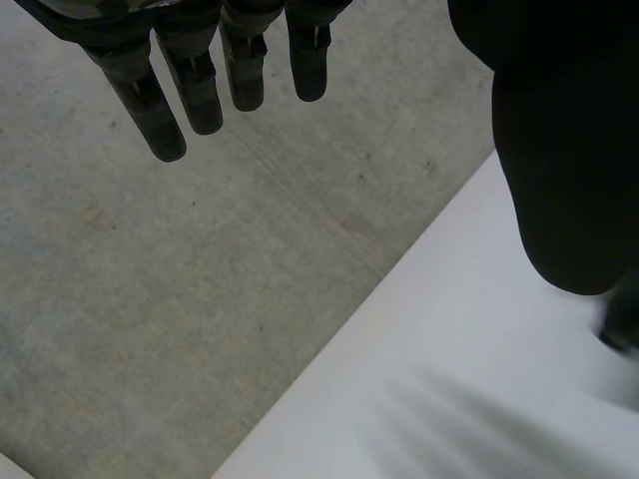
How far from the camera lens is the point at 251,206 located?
0.645 meters

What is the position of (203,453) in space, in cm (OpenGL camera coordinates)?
(-18.4, -33.2, -61.1)

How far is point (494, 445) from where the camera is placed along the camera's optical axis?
25.9 centimetres

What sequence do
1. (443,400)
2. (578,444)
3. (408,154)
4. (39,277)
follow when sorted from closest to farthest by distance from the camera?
(578,444), (443,400), (39,277), (408,154)

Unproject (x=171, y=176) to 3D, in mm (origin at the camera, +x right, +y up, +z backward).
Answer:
(-236, 105, -617)

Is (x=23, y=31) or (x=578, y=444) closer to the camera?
(x=578, y=444)

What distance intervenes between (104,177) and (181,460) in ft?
1.487

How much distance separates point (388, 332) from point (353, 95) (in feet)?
1.395

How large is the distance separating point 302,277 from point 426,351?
0.296 meters

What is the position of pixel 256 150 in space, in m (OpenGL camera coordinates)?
(-0.107, 0.154, -0.651)

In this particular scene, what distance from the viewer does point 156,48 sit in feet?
2.032

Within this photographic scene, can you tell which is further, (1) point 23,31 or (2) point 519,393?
(1) point 23,31

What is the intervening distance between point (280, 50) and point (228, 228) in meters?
0.317

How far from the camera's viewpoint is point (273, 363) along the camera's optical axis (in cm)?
64.3

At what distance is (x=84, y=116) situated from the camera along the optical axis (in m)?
0.589

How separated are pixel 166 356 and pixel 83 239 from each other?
0.709 feet

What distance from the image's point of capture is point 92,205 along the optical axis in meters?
0.588

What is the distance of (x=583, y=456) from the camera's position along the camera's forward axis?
0.212 meters

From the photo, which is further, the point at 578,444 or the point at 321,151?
the point at 321,151

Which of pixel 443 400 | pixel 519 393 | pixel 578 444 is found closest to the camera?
pixel 578 444

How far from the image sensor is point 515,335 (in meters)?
0.322

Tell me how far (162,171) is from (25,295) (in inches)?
10.46

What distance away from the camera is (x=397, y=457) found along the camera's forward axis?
32.0 cm
